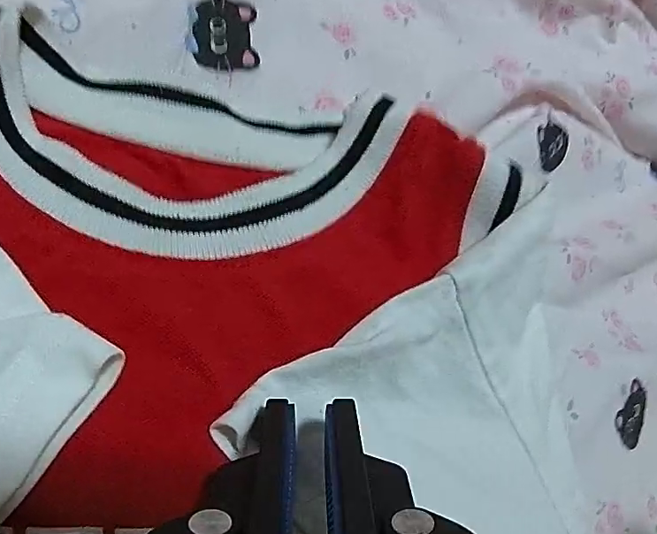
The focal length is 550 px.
### Estimate the distance that separates the point at [624, 305] and the point at [360, 288]. Give it in mm.
approximately 169 mm

### Report the point-to-point distance between the point at [452, 60] and the point at [375, 183]. Give it in mm.
approximately 87 mm

### checking depth order, the point at [603, 253] or the point at [375, 183] nearer the camera?
the point at [375, 183]

### Can you tell me whether the point at [390, 529] or the point at [372, 128] is closer to the camera?
the point at [390, 529]

